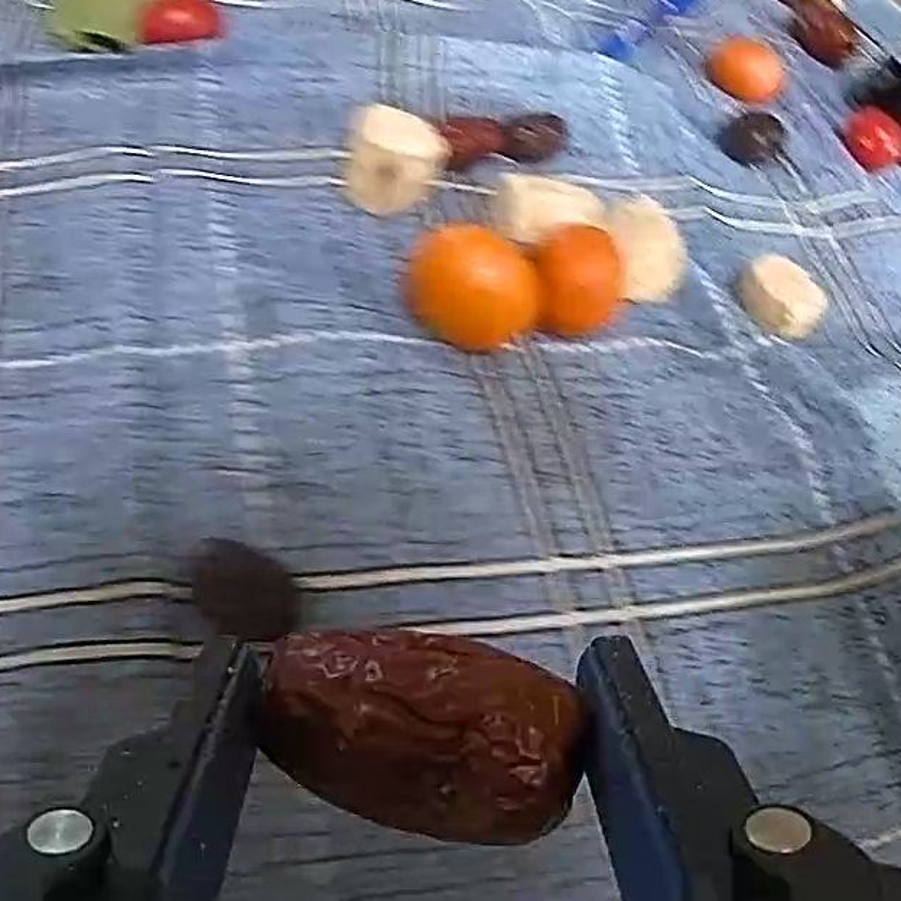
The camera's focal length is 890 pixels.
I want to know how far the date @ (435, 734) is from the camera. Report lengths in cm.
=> 10.5 cm
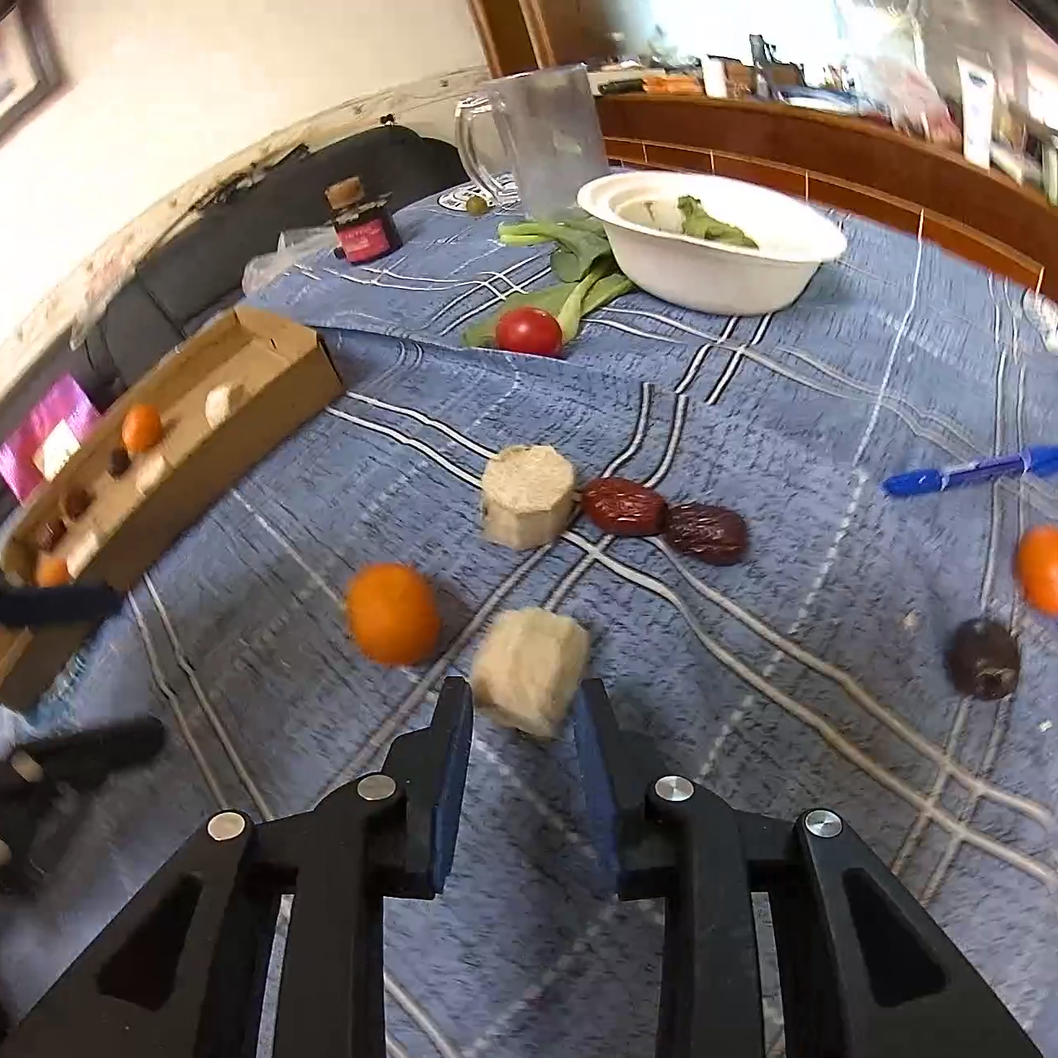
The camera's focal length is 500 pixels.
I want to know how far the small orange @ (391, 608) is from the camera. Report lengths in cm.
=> 13.8 cm
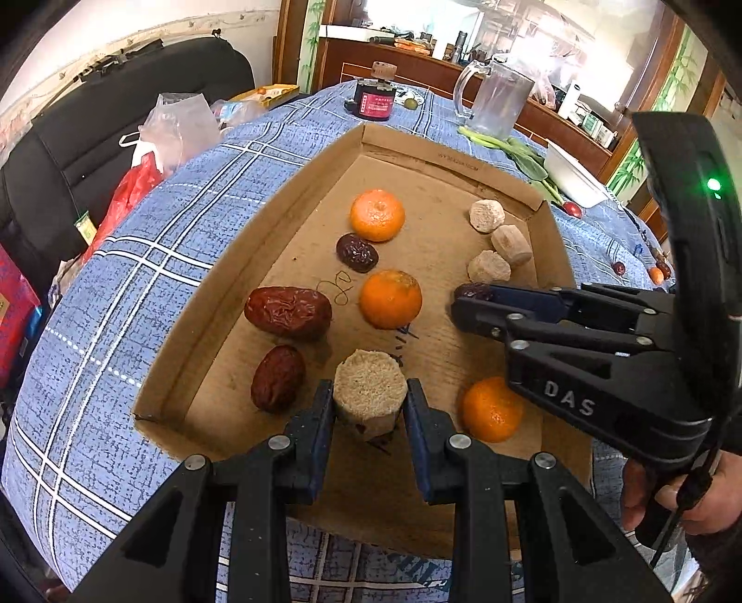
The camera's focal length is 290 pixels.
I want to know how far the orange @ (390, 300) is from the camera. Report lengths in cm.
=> 13.8 cm
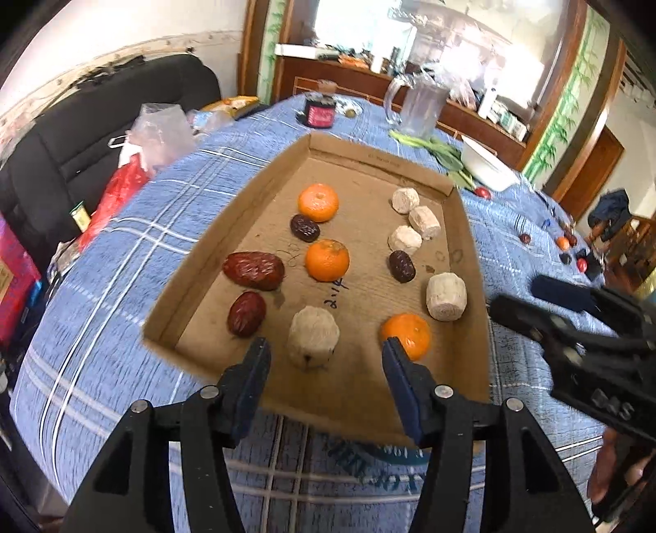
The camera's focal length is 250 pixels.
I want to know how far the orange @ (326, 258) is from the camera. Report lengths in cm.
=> 17.4 cm
